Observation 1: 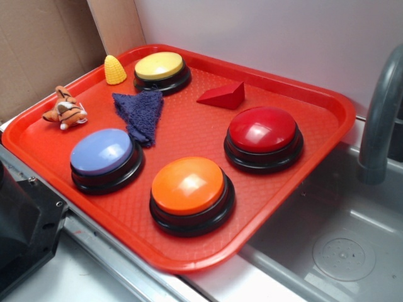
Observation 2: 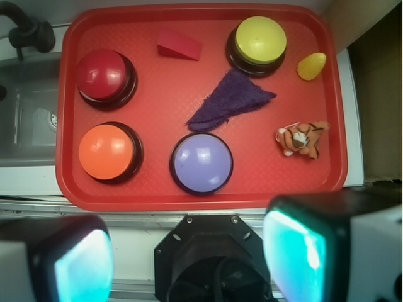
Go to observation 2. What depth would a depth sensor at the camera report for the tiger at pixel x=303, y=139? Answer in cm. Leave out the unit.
26.3

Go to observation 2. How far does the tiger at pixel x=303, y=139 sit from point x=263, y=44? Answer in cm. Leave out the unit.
13.7

